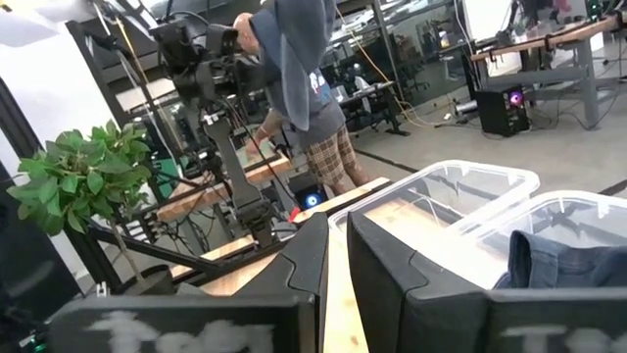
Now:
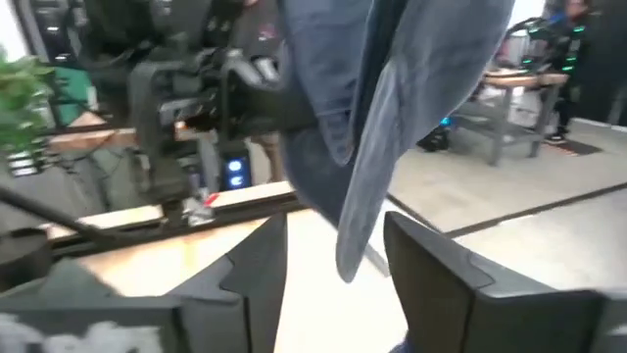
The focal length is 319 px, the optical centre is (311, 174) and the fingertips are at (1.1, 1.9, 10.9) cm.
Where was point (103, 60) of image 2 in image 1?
[176, 76]
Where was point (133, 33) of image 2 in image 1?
[185, 61]
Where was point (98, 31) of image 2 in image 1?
[170, 62]
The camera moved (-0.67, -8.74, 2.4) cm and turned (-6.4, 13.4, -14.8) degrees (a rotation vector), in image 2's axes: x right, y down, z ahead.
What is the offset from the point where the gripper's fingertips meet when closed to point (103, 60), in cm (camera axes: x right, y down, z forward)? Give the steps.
Match in image 1: (176, 76)
Lens distortion: small
Without the rotation = (176, 76) rotated by (6.4, -13.4, 14.8) degrees = (109, -30)
Parallax in y = -30 − 60 = -90 px
Pixels from centre = -30 − 174 = -204 px
Depth = (focal length × move down − pixels from centre × move ahead) / parallax = (319 × (-8.74) − (-204) × 2.4) / (-90) = (-2788.06 − (-489.6)) / (-90) = -2298.46 / (-90) = 25.5 cm
Right of the camera ≈ -16.9 cm
Down from the camera ≈ -9.3 cm
From the fingertips = (right, down, depth) − fingertips = (-16.9, -9.3, 25.5) − (1.1, 1.9, 10.9) = (-18.0, -11.2, 14.6) cm
Between the fingers? no
